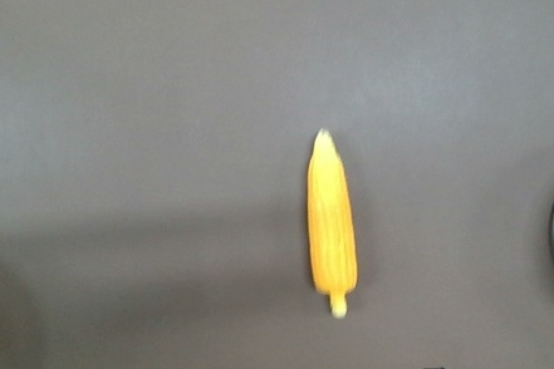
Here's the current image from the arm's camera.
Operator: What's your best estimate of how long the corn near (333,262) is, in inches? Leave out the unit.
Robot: 8.4
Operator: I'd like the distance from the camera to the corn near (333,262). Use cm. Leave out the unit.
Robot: 53.1
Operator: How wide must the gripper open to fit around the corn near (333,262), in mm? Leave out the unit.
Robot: 48
